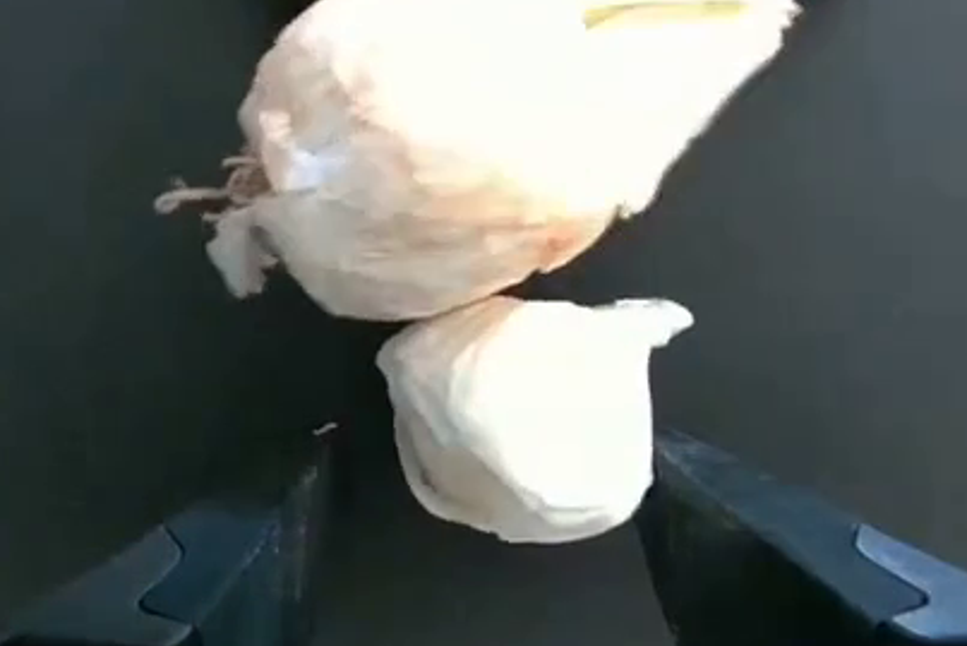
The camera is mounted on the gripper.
**Question:** Figure out the distance from the fingertips to the whitish garlic bulb located at [519, 375]. (Unit: metres)
**Answer:** 0.029 m.

